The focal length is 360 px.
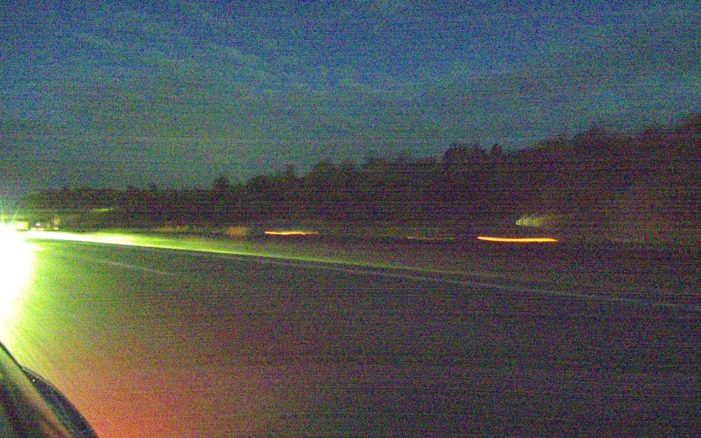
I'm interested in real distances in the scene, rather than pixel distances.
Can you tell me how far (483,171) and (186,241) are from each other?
28135 mm

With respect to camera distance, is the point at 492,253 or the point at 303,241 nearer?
the point at 492,253

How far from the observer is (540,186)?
105 feet

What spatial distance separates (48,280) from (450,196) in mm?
37851

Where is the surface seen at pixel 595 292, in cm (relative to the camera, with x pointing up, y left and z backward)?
(-143, -494, -719)

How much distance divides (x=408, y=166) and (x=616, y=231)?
35624 mm

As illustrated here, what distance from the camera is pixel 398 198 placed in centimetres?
4120

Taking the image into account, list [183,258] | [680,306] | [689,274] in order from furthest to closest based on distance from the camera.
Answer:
[183,258]
[689,274]
[680,306]

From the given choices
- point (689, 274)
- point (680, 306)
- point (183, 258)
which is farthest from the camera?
point (183, 258)

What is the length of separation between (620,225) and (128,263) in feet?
103

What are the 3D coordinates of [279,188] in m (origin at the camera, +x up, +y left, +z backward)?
(4.76, 10.91, -60.30)

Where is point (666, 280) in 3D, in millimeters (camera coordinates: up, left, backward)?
(-1174, -6216, -7041)

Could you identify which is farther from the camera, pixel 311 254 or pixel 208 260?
pixel 208 260

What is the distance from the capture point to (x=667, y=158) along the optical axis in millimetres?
31437

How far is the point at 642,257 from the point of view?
740 centimetres

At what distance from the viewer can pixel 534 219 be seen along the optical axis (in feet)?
104

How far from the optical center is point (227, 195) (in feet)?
239

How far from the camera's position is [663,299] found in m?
6.43

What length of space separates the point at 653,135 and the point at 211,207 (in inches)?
2724

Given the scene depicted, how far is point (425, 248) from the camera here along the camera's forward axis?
34.9 ft

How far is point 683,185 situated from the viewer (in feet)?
81.3

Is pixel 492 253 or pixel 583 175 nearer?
pixel 492 253

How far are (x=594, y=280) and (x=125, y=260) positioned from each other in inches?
647
